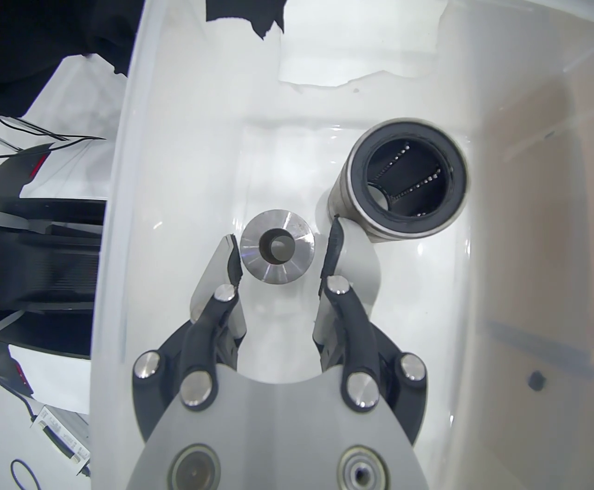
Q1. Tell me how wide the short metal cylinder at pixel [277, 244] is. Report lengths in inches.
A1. 1.5 inches

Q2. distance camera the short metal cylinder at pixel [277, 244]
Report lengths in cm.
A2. 11.0 centimeters

